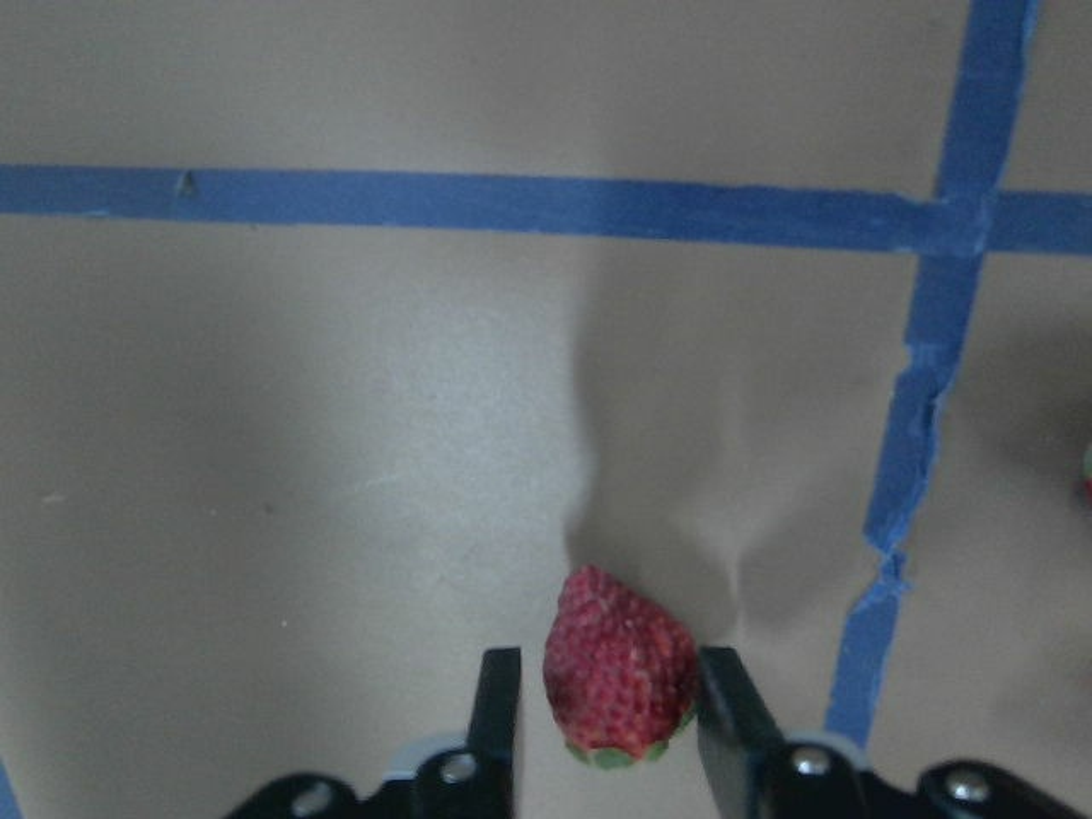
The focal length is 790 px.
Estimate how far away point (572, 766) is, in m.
0.190
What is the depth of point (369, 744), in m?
0.201
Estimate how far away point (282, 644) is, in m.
0.192
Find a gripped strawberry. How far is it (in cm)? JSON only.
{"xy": [620, 666], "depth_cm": 14.7}
